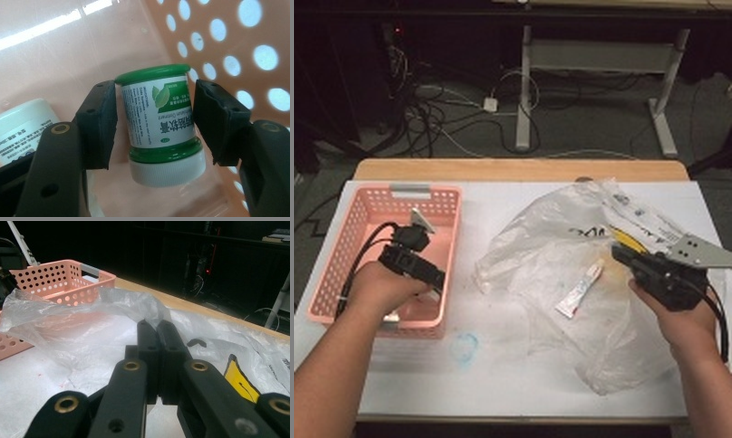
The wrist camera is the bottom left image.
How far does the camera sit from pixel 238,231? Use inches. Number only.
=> 64.7
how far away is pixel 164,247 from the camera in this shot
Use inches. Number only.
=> 58.8
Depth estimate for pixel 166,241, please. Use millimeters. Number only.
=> 1466
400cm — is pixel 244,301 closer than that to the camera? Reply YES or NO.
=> YES
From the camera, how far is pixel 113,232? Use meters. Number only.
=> 1.439
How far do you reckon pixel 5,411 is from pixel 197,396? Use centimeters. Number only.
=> 26.2
